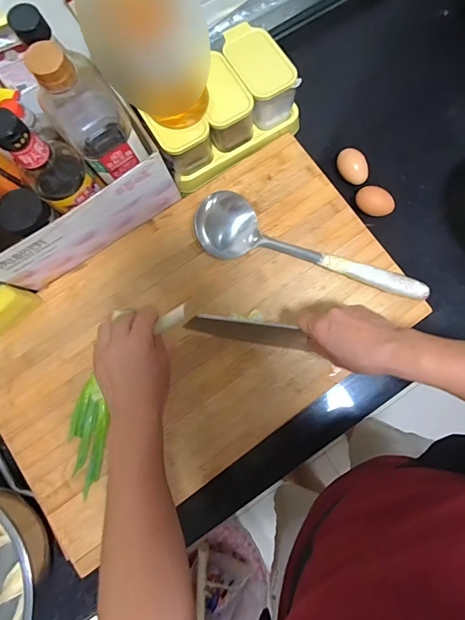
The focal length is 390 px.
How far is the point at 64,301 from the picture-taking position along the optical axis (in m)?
0.572

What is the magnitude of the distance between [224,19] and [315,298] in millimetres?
441

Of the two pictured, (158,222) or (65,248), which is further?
(158,222)

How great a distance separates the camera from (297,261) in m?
0.543

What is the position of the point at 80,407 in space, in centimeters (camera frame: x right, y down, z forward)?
(-18.7, 12.1, 52.2)

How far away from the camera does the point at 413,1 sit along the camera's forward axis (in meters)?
0.585

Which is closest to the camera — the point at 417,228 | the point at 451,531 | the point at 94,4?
the point at 451,531

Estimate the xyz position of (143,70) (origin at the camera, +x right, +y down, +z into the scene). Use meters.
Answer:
(-0.085, -0.235, 0.377)

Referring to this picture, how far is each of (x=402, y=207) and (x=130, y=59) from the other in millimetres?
407

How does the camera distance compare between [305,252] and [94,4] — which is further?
[305,252]

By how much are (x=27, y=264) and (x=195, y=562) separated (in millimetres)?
455

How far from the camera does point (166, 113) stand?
0.413m

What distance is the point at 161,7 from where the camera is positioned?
346mm

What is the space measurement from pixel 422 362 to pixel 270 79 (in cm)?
40.3

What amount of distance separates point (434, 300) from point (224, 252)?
0.317 metres

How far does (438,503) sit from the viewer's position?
0.279 m

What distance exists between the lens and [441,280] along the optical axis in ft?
1.786

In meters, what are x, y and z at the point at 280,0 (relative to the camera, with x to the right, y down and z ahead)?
(0.075, -0.479, 0.564)

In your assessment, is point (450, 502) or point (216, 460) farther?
point (216, 460)

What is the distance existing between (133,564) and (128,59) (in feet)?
1.457

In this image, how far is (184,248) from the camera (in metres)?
0.565

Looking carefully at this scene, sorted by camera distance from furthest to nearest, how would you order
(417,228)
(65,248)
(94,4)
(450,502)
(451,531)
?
(417,228), (65,248), (94,4), (450,502), (451,531)

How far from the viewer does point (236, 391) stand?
1.721 ft
